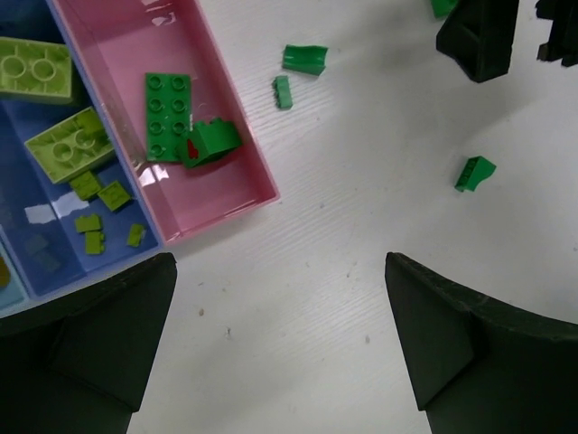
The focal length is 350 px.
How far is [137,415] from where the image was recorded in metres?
0.273

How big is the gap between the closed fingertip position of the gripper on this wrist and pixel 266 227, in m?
0.139

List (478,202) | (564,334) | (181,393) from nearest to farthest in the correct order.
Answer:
(564,334) < (181,393) < (478,202)

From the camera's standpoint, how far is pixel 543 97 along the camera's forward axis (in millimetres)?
336

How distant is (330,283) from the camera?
0.300 meters

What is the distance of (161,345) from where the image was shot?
274mm

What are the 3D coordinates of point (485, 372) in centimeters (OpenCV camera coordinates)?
(4.1, 3.2, 7.3)

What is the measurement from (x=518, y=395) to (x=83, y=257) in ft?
0.895

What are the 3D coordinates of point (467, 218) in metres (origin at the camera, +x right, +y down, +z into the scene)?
(0.162, -0.003, 0.324)

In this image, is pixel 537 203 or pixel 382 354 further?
pixel 537 203

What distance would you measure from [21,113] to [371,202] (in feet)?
0.892

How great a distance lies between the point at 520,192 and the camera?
0.334 meters

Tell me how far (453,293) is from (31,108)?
29.1cm

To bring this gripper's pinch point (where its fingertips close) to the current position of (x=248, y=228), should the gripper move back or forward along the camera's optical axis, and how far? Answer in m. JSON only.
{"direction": "forward", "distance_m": 0.135}

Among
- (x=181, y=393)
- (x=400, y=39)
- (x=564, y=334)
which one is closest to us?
(x=564, y=334)

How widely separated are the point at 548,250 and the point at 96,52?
424mm

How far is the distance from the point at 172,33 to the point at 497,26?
0.719 ft

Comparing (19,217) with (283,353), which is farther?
(283,353)

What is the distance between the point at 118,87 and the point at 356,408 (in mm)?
325

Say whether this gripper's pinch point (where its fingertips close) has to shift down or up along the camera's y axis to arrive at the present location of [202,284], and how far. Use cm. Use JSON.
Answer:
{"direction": "down", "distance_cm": 3.3}

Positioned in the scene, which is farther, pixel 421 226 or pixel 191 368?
pixel 421 226

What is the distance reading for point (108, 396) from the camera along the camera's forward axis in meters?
0.098

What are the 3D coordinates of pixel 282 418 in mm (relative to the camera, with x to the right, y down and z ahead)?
(-8, 165, 296)

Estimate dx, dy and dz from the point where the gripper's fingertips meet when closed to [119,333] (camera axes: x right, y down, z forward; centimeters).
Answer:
(-4.5, 1.7, -4.6)

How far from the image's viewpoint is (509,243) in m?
0.334

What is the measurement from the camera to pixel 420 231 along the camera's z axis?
315 millimetres

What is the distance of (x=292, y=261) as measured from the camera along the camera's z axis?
0.292 m
